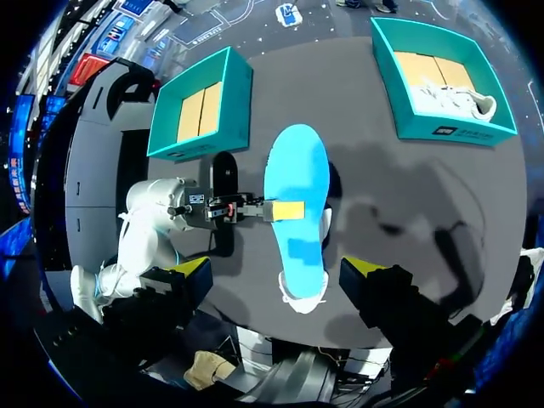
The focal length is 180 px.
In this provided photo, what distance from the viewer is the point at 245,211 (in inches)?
9.07

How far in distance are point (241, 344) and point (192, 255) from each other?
0.678 metres

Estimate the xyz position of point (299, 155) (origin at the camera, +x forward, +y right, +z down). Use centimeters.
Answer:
(23.5, 3.1, -5.3)

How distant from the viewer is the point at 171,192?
0.839ft

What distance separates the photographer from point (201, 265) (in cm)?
9.2

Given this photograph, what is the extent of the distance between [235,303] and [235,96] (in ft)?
2.121

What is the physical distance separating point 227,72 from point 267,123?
189 millimetres

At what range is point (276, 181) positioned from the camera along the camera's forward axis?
24.2 cm

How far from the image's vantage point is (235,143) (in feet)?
1.550

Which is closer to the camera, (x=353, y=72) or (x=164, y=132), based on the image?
(x=353, y=72)

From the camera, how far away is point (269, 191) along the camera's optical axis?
9.63 inches

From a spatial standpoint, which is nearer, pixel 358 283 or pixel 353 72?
pixel 358 283

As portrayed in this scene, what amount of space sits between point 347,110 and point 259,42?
1.442ft

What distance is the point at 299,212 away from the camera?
0.225 m

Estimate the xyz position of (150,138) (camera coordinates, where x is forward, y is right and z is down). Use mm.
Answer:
(527, -464, -215)

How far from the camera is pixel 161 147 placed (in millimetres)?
577

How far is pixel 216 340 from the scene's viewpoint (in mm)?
1498

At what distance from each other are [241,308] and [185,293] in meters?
0.559

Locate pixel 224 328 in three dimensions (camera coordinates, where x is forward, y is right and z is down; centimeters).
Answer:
(148.4, -54.5, 141.1)

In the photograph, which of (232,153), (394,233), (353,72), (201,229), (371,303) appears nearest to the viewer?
(371,303)

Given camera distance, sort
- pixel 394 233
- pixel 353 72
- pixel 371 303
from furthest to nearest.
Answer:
pixel 353 72
pixel 394 233
pixel 371 303

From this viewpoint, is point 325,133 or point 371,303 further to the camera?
point 325,133

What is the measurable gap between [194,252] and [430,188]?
76.3 centimetres
